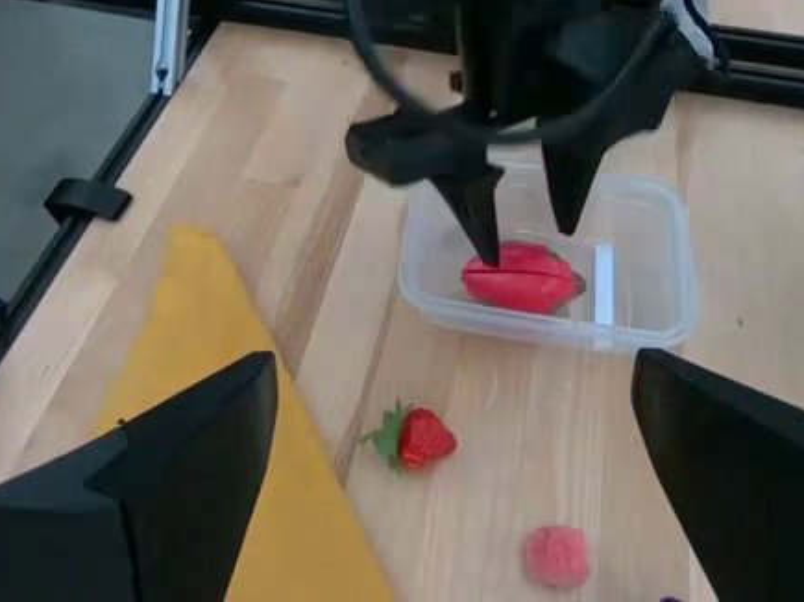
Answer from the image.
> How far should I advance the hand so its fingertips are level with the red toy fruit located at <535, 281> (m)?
Roughly 0.231 m.
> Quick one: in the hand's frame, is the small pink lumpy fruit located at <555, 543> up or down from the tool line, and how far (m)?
The gripper should go 0.182 m down.
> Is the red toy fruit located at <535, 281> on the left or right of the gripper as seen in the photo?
Right for the red toy fruit located at <535, 281>.
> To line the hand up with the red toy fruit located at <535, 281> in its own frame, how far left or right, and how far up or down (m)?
Move the gripper 0.071 m right and 0.072 m down.
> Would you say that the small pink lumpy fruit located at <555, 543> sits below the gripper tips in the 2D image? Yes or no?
Yes.
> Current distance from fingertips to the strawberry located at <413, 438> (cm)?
approx 22.1 cm
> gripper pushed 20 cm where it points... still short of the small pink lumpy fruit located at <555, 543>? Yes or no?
no
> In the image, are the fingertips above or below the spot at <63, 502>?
The fingertips appear above the spot at <63, 502> in the image.
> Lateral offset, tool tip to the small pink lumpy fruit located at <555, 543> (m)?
That's 0.071 m right.
